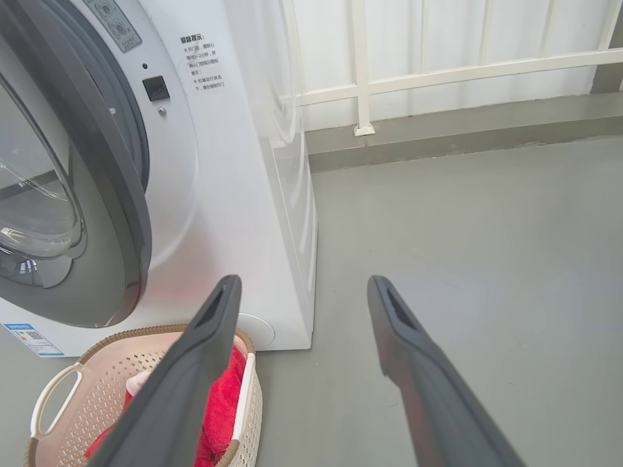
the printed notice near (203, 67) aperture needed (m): 0.033
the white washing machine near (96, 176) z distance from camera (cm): 23.4
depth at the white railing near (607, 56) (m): 0.939
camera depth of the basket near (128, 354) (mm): 503
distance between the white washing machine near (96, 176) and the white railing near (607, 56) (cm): 143.2
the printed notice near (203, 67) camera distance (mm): 292
